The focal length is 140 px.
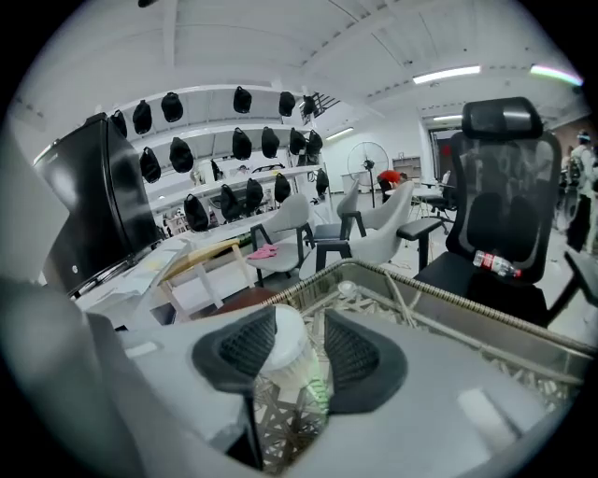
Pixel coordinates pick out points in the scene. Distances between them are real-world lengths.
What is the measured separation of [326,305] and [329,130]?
6080mm

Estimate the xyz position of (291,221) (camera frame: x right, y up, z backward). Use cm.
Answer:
(-7.5, 13.7, -117.7)

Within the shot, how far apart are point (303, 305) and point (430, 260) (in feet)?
4.91

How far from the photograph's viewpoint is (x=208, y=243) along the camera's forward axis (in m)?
0.96

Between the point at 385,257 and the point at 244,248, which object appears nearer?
the point at 385,257

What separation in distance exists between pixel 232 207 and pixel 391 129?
16.404ft

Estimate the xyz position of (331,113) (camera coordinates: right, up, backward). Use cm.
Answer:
(94.3, 388.7, -348.7)

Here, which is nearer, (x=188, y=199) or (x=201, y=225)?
(x=188, y=199)

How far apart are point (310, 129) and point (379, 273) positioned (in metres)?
1.61

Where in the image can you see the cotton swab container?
[281,369]

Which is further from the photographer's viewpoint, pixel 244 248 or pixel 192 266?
pixel 244 248

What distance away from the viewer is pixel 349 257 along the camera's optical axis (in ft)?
1.52

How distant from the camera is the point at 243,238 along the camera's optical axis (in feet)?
5.62

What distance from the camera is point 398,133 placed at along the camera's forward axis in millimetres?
3099

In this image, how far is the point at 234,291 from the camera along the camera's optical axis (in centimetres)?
113.5

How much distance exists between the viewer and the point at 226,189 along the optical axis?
36.25 inches

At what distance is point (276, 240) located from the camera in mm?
1867

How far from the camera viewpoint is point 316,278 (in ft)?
0.89
